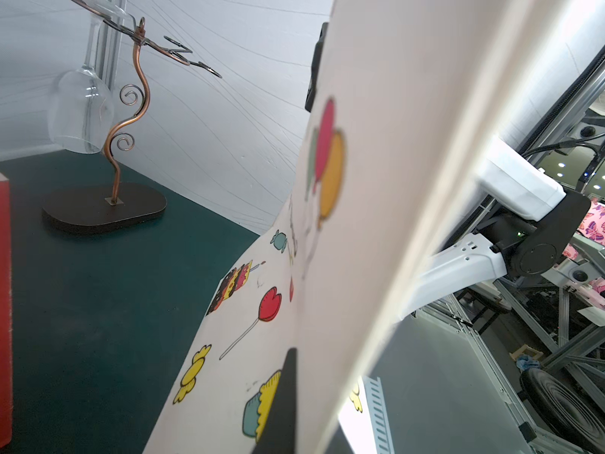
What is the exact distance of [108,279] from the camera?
0.405m

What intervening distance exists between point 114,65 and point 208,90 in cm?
25.2

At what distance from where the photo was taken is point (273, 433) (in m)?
0.061

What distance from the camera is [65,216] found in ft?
1.435

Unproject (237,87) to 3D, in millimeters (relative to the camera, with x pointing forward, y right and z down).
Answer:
(619, -161, -324)

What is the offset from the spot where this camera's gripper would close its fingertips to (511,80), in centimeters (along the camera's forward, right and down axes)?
(-4.6, 4.3, -7.5)

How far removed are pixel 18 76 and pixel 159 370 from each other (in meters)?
0.584

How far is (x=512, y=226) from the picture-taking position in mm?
404

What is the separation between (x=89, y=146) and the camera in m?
0.355

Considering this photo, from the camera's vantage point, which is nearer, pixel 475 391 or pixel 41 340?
pixel 41 340

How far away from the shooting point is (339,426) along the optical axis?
62mm

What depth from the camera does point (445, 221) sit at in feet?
0.191

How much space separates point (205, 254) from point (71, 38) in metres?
0.521

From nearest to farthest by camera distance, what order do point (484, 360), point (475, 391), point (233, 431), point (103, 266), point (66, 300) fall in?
point (233, 431) < point (66, 300) < point (103, 266) < point (475, 391) < point (484, 360)

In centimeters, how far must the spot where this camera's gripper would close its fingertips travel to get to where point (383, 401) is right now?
48.0

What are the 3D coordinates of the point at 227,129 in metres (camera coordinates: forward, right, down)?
(0.659, -0.197, -0.240)

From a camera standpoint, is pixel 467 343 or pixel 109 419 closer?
pixel 109 419

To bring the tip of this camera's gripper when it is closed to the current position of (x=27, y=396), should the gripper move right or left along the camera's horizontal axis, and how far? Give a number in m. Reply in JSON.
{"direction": "left", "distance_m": 0.286}

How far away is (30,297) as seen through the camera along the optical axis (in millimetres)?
335

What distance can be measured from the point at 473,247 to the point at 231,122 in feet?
1.951

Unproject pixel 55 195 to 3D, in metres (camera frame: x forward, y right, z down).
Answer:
(0.462, -0.456, -0.055)

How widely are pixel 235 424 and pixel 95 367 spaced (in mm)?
315

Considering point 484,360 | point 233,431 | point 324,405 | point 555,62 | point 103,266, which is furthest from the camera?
point 484,360

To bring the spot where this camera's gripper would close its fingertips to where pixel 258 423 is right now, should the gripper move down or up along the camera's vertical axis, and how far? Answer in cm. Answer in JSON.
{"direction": "down", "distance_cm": 2.3}

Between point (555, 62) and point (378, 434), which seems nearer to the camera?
point (378, 434)

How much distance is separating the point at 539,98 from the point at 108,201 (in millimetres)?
963

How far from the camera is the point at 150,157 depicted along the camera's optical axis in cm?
70.6
